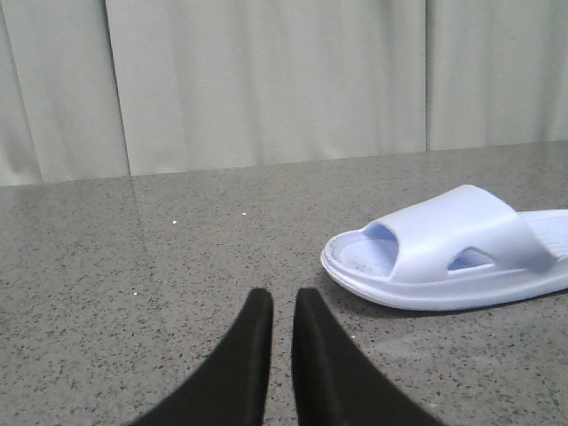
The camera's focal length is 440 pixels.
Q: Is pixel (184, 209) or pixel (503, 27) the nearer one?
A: Pixel (184, 209)
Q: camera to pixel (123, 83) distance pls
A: 58.1 centimeters
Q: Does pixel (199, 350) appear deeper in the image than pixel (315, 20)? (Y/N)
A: N
